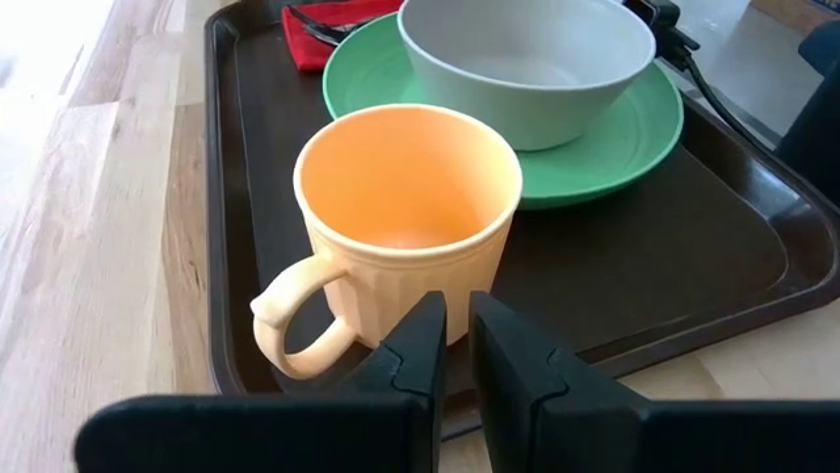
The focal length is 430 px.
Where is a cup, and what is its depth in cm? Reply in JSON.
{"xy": [407, 179], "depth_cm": 21.1}
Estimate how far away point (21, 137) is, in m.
0.32
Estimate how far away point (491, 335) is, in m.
0.08
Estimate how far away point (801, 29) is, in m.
2.50
